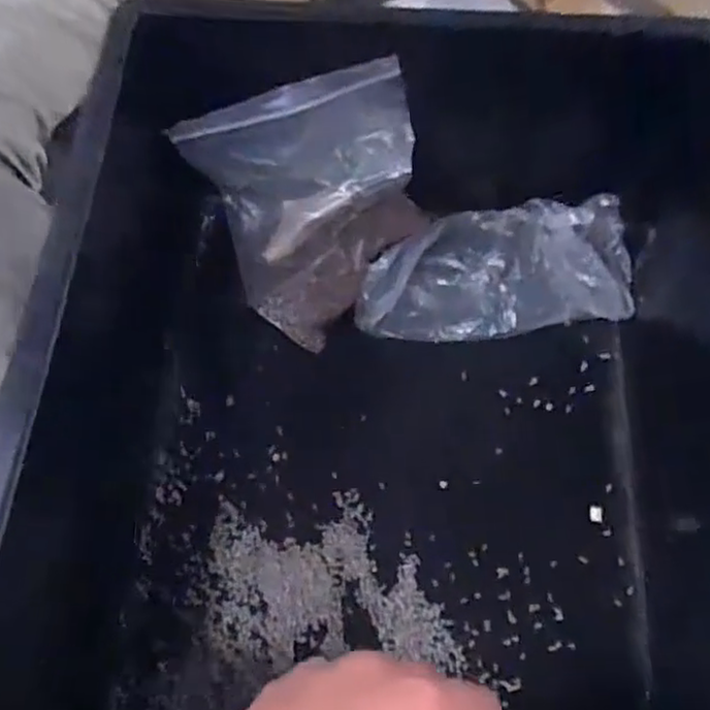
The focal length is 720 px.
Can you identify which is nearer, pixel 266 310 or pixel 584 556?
pixel 584 556

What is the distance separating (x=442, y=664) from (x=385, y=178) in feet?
0.961

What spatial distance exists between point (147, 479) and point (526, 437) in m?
0.248

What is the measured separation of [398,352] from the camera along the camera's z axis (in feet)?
1.643

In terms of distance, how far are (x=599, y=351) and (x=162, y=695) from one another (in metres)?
0.354

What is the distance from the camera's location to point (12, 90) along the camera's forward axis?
0.538 metres

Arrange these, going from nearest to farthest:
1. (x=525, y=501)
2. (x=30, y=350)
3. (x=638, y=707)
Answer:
(x=30, y=350) → (x=638, y=707) → (x=525, y=501)

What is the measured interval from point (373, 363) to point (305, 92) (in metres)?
0.182

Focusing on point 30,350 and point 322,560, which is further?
point 322,560

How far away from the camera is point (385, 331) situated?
502 millimetres

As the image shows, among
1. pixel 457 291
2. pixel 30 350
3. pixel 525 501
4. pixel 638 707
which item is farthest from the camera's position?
pixel 457 291

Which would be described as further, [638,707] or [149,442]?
[149,442]

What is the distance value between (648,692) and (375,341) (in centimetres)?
27.0

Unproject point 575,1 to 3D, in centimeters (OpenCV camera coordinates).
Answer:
(31.0, -49.7, 101.4)

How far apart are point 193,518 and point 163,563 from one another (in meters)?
0.032

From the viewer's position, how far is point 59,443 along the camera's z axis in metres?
0.456

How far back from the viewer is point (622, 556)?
444mm

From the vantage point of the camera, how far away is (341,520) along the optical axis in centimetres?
45.6

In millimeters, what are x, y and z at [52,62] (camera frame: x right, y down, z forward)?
(-242, -234, 577)

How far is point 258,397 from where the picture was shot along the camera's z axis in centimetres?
49.0

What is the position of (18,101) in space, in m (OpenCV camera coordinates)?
(-0.253, -0.190, 0.540)

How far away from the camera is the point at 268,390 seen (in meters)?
0.492

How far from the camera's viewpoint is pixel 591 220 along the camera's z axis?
0.493 meters
